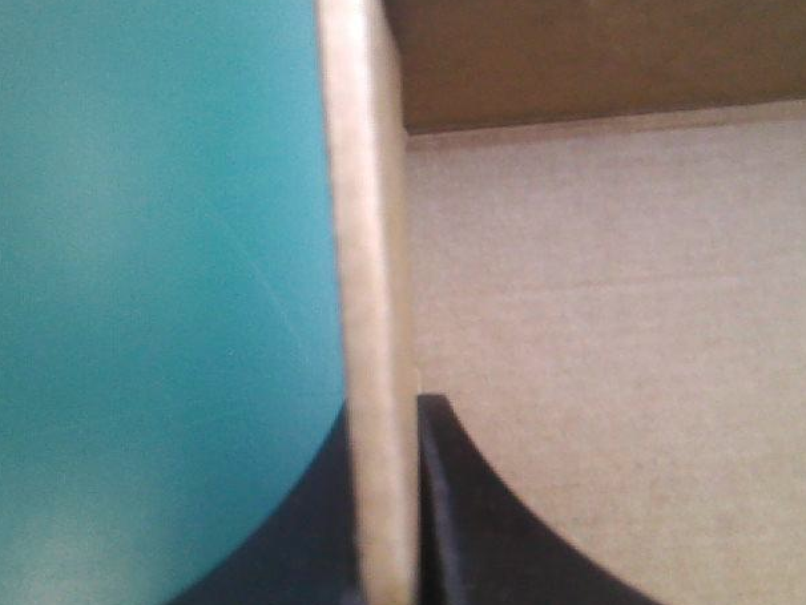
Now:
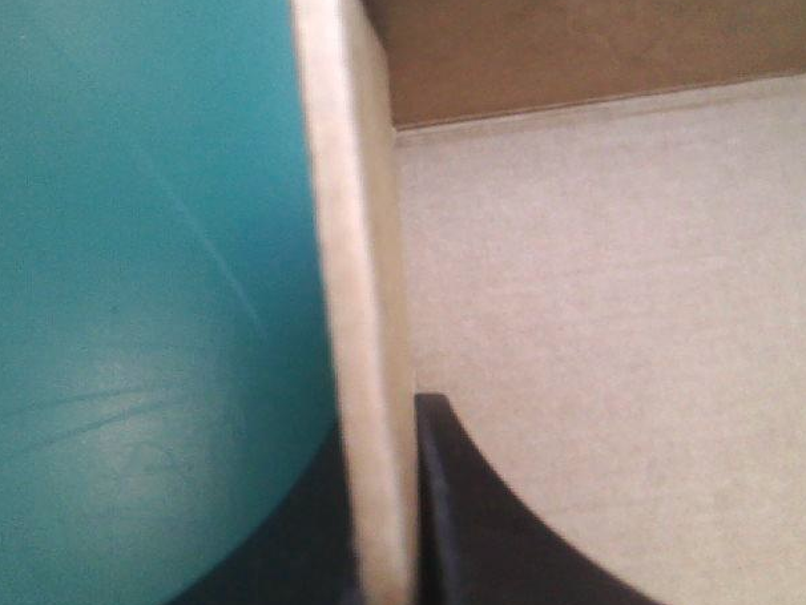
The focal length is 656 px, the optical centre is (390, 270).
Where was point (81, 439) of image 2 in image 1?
[203, 411]
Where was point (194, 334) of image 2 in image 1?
[275, 355]
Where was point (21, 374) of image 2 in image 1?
[175, 372]
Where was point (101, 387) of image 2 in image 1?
[219, 382]
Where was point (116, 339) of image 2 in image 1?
[232, 356]
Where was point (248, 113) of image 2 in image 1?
[318, 245]
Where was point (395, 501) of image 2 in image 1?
moved
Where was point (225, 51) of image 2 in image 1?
[310, 215]
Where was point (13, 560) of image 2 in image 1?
[148, 484]
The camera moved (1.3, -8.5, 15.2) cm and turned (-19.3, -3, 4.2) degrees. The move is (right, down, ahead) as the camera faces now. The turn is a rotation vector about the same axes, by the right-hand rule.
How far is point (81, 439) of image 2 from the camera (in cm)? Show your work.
In image 1: (203, 411)
Lens distortion: small
With the camera's turn undone = (203, 411) rotated by (19.3, 3, -4.2) degrees = (245, 199)
Shift in y = 199 - 439 = -240 px
Pixels from centre = 199 - 270 = -71 px
Depth = (focal length * move down - pixels from centre * move ahead) / shift = (656 * (-8.5) - (-71) * 15.2) / (-240) = (-5576 - (-1079.2)) / (-240) = -4496.8 / (-240) = 18.7 cm
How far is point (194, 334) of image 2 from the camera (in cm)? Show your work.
In image 1: (275, 355)
Lens distortion: small
With the camera's turn undone = (275, 355) rotated by (19.3, 3, -4.2) degrees = (308, 139)
Shift in y = 139 - 334 = -195 px
Pixels from centre = 139 - 270 = -131 px
Depth = (focal length * move down - pixels from centre * move ahead) / shift = (656 * (-8.5) - (-131) * 15.2) / (-195) = (-5576 - (-1991.2)) / (-195) = -3584.8 / (-195) = 18.4 cm
